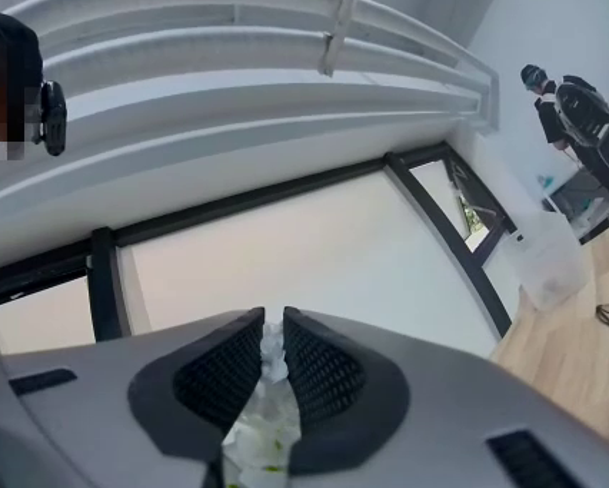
Is the distance from the camera to pixel (429, 105) greater than the distance to pixel (146, 79)? Yes.
what is distance between pixel (429, 105) and pixel (363, 39)
I need it in inches. Tell me briefly. Straight line: 41.5 inches.
closer to camera: pixel (363, 39) or pixel (225, 42)? Tell me briefly. Going with pixel (225, 42).
How far does pixel (210, 169) lie from the point of view of this shot (inches)? Tell me briefly. Around 27.6 inches.
